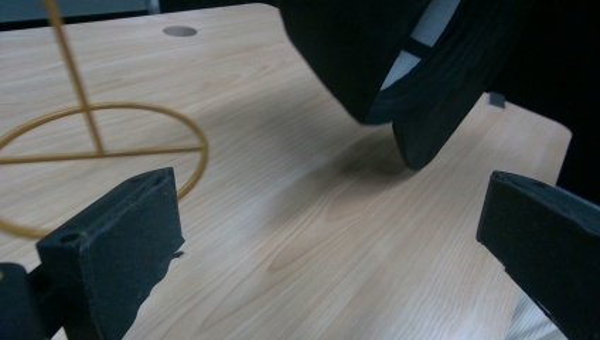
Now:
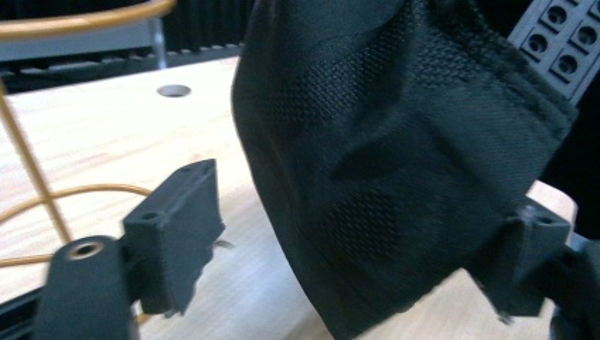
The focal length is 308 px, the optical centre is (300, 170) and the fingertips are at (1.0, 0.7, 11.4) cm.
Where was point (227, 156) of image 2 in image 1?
[238, 84]
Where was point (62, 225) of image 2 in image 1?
[95, 131]
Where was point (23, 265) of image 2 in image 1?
[58, 161]
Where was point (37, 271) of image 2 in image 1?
[70, 166]
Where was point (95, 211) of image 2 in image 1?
[115, 124]
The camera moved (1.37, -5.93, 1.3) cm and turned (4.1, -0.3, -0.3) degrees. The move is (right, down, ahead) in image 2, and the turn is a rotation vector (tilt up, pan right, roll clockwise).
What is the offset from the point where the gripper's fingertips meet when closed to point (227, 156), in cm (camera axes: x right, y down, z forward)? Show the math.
In image 1: (238, 84)
Lens distortion: small
Corrected for the turn = (238, 84) rotated by (-4.1, 0.3, 0.3) degrees = (241, 107)
Parallax in y = 107 - 156 = -49 px
Pixels from centre = 107 - 170 = -63 px
Depth = (focal length * move down - pixels from centre * move ahead) / parallax = (308 * (-5.93) - (-63) * 1.3) / (-49) = (-1826.44 - (-81.9)) / (-49) = -1744.54 / (-49) = 35.6 cm
Right of the camera = (x - centre x) * depth / focal length = (227 - 300) * 35.6 / 308 = -8.4 cm
Down from the camera = (y - centre y) * depth / focal length = (156 - 170) * 35.6 / 308 = -1.6 cm
From the fingertips = (right, down, depth) - fingertips = (-8.4, -1.6, 35.6) - (1.0, 0.7, 11.4) = (-9.4, -2.3, 24.2) cm
If I closed now, would that point be between the fingertips? no
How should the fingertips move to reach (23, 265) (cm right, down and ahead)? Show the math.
In image 1: (58, 161)
Lens distortion: small
Corrected for the turn = (58, 161) rotated by (-4.1, 0.3, 0.3) degrees = (61, 182)
Parallax in y = 182 - 265 = -83 px
Pixels from centre = 182 - 170 = 12 px
Depth = (focal length * move down - pixels from centre * move ahead) / parallax = (308 * (-5.93) - 12 * 1.3) / (-83) = (-1826.44 - 15.6) / (-83) = -1842.04 / (-83) = 22.2 cm
Right of the camera ~ -20.1 cm
Down from the camera ~ 7.0 cm
From the fingertips = (right, down, depth) - fingertips = (-20.1, 7.0, 22.2) - (1.0, 0.7, 11.4) = (-21.1, 6.3, 10.8) cm
If I closed now, would that point be between the fingertips? no
